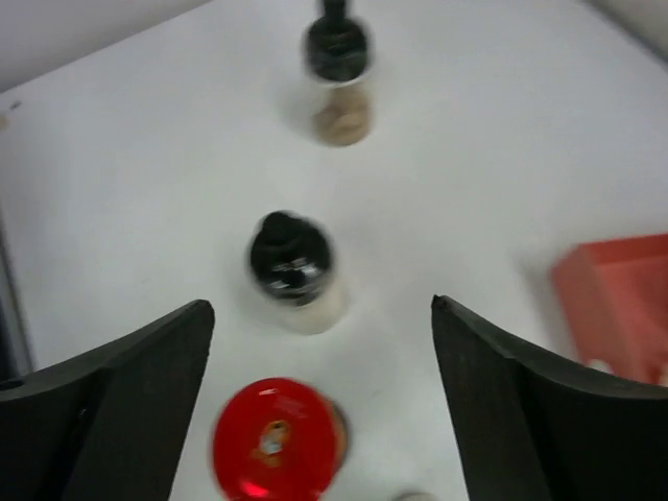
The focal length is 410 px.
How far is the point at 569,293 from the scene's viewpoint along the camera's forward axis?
0.326m

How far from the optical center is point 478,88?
0.441 metres

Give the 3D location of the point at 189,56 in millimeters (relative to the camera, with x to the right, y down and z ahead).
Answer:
(-176, -236, 492)

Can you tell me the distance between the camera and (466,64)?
455mm

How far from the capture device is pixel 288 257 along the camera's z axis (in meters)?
0.244

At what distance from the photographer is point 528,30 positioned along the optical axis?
468mm

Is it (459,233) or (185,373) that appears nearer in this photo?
(185,373)

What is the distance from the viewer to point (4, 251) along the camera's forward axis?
40.7 cm

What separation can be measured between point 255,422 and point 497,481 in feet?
0.454

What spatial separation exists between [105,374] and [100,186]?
0.410 m

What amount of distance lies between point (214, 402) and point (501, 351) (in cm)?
29.6

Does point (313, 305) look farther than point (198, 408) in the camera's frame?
No

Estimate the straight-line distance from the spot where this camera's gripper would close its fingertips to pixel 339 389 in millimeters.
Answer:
206

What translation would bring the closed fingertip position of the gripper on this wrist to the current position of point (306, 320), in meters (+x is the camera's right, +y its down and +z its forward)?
(-0.017, 0.032, 0.163)

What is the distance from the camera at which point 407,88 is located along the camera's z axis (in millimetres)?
447

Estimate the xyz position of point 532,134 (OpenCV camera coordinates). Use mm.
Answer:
(199, -121, 413)

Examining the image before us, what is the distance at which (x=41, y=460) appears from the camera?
64mm

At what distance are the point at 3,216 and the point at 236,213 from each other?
0.814 ft

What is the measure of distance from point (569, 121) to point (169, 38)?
0.473 meters

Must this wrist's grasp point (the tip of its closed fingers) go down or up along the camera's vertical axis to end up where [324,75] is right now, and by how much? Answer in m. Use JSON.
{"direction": "up", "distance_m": 0.167}

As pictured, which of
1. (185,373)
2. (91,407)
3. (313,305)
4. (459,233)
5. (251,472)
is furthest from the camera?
(459,233)

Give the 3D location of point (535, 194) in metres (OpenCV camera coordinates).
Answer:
(0.189, -0.056, 0.387)

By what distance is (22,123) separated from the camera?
0.471m

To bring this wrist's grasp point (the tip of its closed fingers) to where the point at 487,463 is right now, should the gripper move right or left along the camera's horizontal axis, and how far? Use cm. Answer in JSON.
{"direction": "right", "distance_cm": 4.1}

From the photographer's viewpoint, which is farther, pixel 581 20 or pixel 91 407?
pixel 581 20

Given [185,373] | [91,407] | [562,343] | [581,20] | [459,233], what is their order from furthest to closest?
1. [581,20]
2. [459,233]
3. [562,343]
4. [185,373]
5. [91,407]

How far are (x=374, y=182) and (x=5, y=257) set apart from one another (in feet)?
1.219
